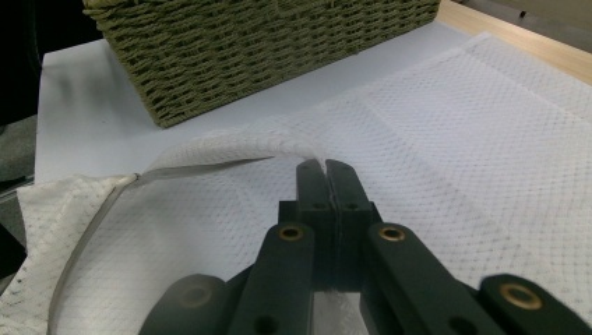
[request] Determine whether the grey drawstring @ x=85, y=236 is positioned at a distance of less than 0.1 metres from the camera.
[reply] no
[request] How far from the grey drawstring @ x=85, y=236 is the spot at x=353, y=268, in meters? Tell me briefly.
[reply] The spot at x=353, y=268 and the grey drawstring @ x=85, y=236 sit about 0.228 metres from each other.
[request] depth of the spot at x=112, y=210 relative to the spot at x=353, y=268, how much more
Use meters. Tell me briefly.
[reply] The extra depth of the spot at x=112, y=210 over the spot at x=353, y=268 is 0.164 metres.
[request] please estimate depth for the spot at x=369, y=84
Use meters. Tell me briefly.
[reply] From the lens, the spot at x=369, y=84 is about 0.320 metres away.
